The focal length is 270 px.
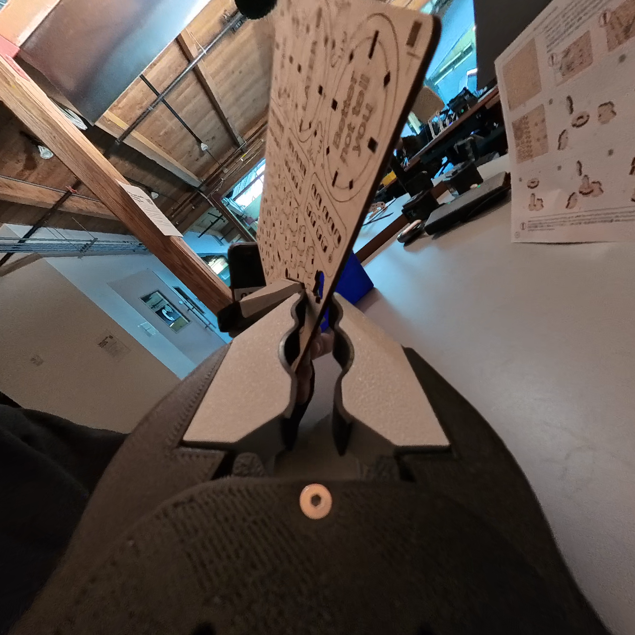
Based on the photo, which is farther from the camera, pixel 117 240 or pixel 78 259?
pixel 117 240

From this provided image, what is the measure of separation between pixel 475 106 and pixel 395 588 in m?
2.58

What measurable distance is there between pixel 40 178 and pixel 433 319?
4.71 metres

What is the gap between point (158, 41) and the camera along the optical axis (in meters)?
1.76

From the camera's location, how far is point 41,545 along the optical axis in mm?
237

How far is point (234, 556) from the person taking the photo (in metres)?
0.04

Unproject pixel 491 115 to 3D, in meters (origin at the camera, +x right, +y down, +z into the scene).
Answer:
(1.278, -1.480, 1.956)

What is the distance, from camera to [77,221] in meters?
4.00

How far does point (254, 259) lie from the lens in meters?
0.30

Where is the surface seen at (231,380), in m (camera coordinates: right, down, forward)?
(-0.026, 0.019, 0.080)

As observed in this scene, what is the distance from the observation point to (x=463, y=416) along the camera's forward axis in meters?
0.07

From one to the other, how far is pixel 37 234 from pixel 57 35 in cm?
274.7

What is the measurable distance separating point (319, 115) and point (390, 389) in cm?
12.6

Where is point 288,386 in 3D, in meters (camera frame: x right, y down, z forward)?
(-0.008, 0.020, 0.079)

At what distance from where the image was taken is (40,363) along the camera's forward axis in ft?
11.57

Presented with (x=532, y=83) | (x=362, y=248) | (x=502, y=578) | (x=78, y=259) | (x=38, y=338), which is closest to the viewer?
(x=502, y=578)

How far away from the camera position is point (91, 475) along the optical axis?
31.6 cm

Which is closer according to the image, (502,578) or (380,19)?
(502,578)

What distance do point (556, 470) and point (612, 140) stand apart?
0.710 ft

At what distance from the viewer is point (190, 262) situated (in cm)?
185.7

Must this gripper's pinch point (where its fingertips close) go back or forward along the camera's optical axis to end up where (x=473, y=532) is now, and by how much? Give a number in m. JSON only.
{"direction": "back", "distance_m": 0.107}

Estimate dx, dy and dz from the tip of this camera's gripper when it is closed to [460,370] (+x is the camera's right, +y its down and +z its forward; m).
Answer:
(0.108, 0.055, 0.049)

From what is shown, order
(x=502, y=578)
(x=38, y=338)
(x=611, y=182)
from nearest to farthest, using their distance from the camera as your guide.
1. (x=502, y=578)
2. (x=611, y=182)
3. (x=38, y=338)

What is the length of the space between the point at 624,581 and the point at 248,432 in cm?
13.1

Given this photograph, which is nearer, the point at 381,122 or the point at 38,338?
the point at 381,122

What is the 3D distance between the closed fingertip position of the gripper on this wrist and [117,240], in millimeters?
5910

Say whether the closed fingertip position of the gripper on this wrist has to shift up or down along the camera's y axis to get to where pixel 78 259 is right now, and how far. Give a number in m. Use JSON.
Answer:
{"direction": "up", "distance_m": 0.843}
